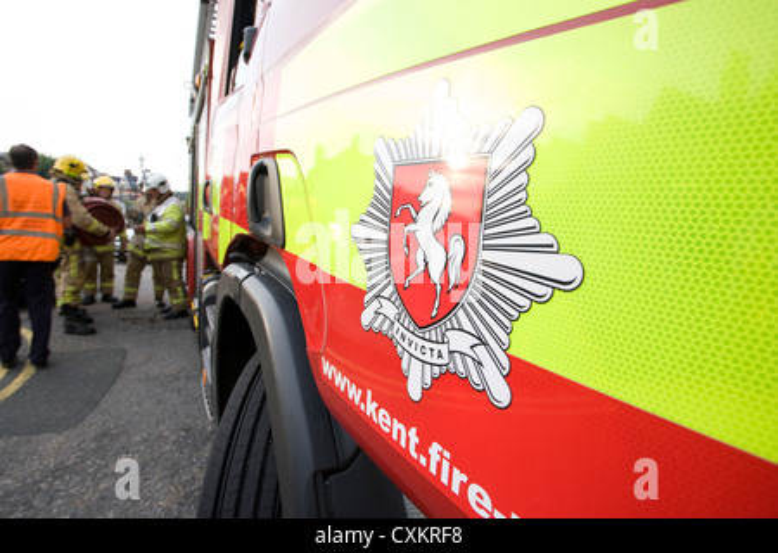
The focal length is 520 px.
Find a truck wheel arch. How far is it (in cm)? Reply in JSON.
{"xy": [293, 401], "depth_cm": 135.1}
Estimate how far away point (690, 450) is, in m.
0.67
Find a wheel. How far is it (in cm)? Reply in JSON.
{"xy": [242, 457], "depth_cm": 162.6}
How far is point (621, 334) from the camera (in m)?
0.71
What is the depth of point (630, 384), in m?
0.71
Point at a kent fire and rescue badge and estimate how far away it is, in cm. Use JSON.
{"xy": [455, 247], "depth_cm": 91.0}
